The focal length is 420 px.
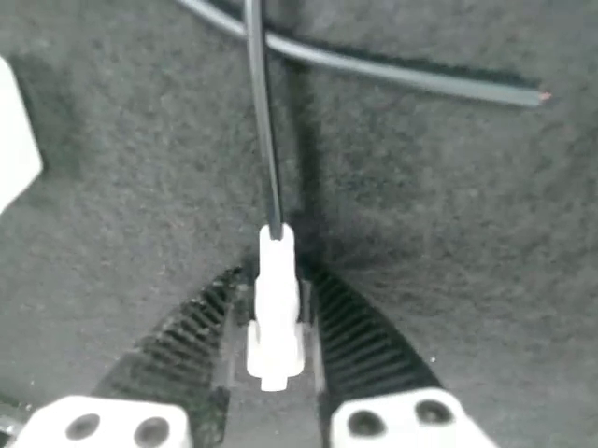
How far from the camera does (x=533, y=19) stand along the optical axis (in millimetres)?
70

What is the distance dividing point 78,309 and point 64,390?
6.3 cm

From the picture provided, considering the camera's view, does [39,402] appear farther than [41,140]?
Yes

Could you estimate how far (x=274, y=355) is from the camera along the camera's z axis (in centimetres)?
11.3

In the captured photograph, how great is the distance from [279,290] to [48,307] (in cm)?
8.6

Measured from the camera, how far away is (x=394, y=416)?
7.4cm

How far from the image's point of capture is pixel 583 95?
0.076 meters

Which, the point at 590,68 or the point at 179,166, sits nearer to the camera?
the point at 590,68

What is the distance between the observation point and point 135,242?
11.7 cm

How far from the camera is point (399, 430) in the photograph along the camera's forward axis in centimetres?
7.2

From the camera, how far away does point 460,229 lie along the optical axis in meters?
0.099

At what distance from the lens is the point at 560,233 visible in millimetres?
96

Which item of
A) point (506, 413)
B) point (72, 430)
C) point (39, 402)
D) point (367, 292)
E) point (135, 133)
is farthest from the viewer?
point (39, 402)

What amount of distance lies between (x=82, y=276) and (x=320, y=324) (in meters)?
0.076

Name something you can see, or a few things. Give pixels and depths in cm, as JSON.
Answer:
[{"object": "small white two-prong plug", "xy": [277, 313], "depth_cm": 11.0}]

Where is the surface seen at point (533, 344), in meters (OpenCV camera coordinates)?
(0.068, 0.036, 0.120)

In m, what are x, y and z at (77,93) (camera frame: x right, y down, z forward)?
(-0.046, -0.026, 0.090)

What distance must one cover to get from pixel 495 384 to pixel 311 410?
6.6cm
